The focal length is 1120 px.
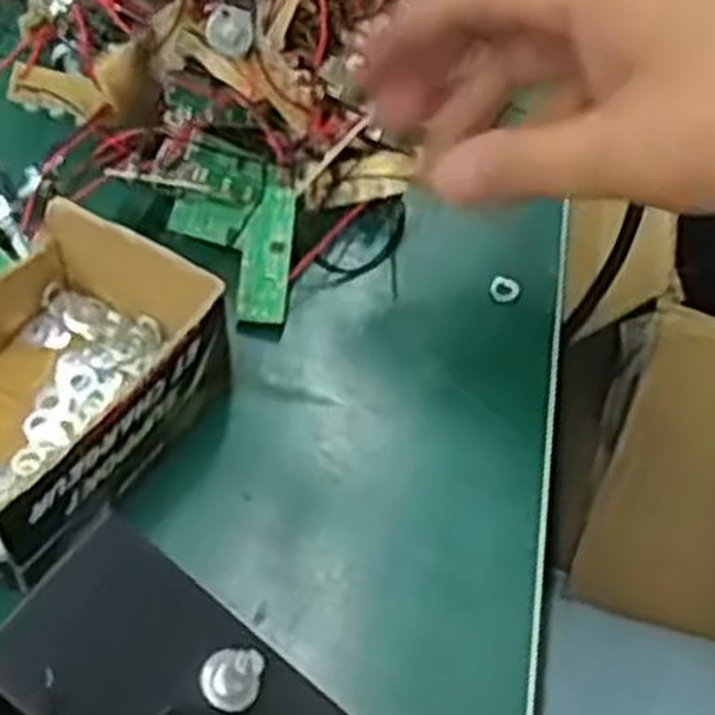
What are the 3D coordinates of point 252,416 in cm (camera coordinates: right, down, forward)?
(-3.6, 2.0, 37.9)

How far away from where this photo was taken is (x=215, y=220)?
41.9 cm

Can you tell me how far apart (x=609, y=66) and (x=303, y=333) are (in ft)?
0.48

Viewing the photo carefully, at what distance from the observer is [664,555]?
494 mm

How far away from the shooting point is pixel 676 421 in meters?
0.43

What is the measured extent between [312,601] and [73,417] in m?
0.10

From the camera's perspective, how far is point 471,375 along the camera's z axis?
394 millimetres

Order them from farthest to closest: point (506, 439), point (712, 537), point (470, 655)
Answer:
point (712, 537) > point (506, 439) > point (470, 655)

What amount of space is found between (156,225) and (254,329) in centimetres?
6.7

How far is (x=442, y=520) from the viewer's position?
14.30 inches

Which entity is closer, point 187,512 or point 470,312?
point 187,512

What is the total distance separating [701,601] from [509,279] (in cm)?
19.6

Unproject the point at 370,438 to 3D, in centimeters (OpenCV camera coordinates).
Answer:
(0.4, 2.7, 37.7)

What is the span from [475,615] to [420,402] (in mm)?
77

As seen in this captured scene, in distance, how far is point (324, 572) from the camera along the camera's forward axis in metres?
0.35

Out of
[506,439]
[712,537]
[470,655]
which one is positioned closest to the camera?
[470,655]

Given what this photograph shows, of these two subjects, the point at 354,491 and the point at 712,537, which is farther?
the point at 712,537

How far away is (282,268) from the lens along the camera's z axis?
0.40m

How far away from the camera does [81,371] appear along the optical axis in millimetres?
377

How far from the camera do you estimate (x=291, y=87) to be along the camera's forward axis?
413 mm

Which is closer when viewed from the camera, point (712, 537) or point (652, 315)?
point (652, 315)

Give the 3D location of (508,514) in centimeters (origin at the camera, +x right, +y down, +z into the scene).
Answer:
(4.9, 5.1, 36.5)

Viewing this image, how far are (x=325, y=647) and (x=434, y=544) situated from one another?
1.93 inches
